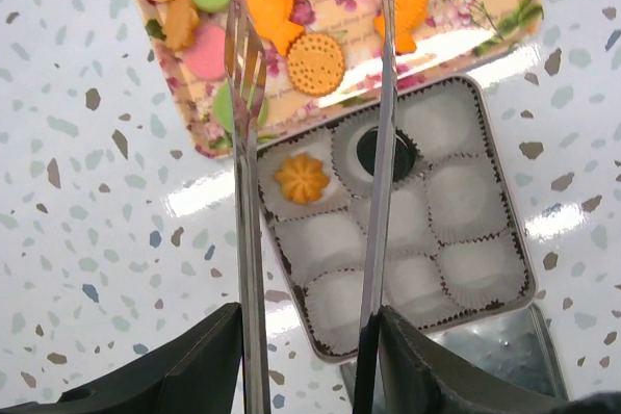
What is the fingertip distance to the orange flower cookie near (302, 180)? Round it.

0.20 meters

What is the remaining forward travel for the fingers to reach the floral tray near (468, 28)? Round it.

0.26 meters

if the hand moves 0.33 meters straight ahead, does it still fall short of the green cookie near (222, 101)

no

Along the direction of approach, how far does the pink cookie near (203, 59) lie ahead of the tips? Round it.

0.26 meters

Looking at the image, does the pink cookie near (203, 59) sit to the right of the end effector?

no

